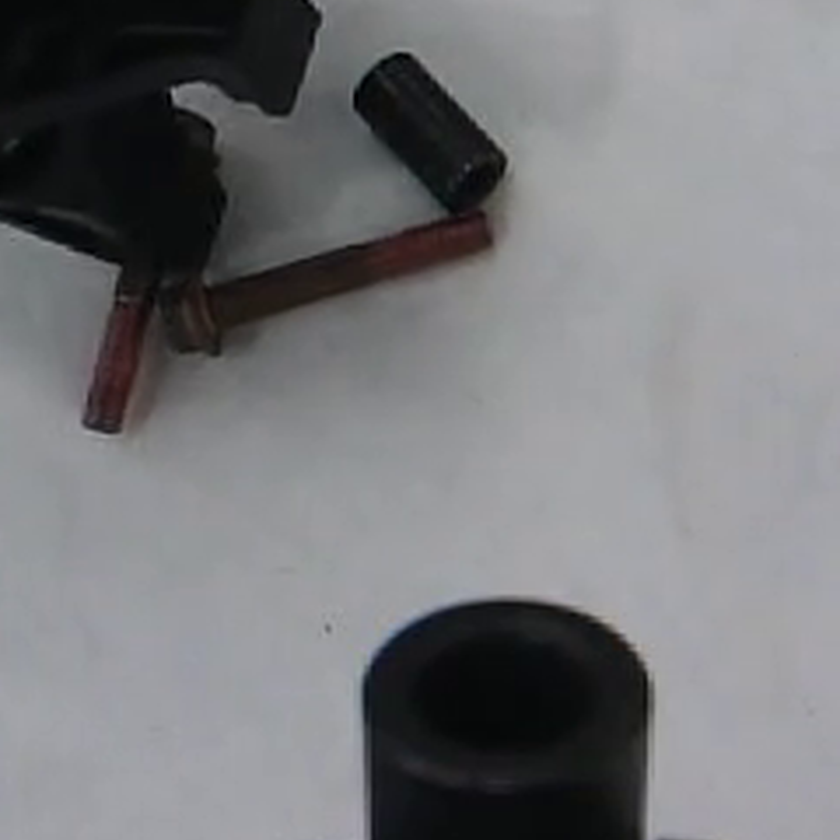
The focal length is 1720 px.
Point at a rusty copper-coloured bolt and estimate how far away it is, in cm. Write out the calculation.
Pixel: (197, 313)
Opposite edges: (166, 327), (492, 246)
Size in pixels = √((492 - 166)² + (327 - 246)²) = 336 px
Real size ≈ 7.4 cm
Depth = focal length · real size / size in pixels = 1720 · 7.4 / 336 = 37.9 cm
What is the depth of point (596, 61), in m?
0.387
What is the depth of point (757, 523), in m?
0.357
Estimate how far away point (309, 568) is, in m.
0.374
